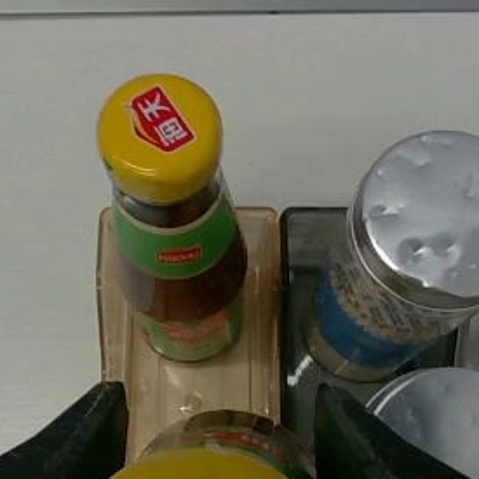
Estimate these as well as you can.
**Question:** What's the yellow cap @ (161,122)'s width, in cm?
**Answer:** 3.0 centimetres

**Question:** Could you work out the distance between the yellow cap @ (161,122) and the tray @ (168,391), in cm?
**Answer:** 19.5 centimetres

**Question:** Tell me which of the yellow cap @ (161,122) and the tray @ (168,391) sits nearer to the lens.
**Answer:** the yellow cap

